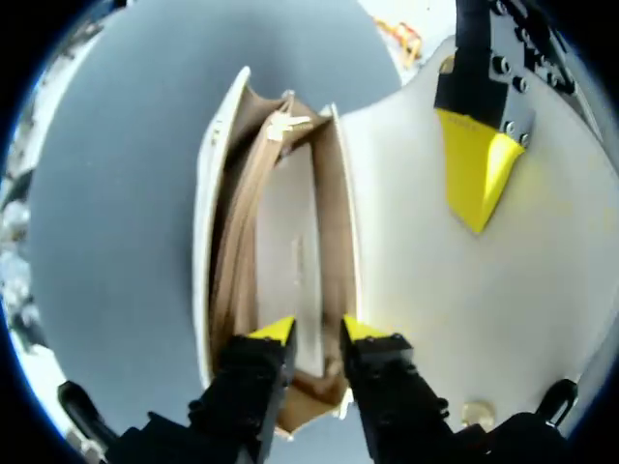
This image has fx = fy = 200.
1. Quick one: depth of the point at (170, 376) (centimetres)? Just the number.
14.3
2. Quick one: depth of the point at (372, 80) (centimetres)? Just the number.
31.2
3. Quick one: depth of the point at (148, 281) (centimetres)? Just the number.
14.4
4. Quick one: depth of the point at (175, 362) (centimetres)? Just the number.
15.0
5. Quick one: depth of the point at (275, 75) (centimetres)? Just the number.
20.9
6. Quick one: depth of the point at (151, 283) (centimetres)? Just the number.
14.5
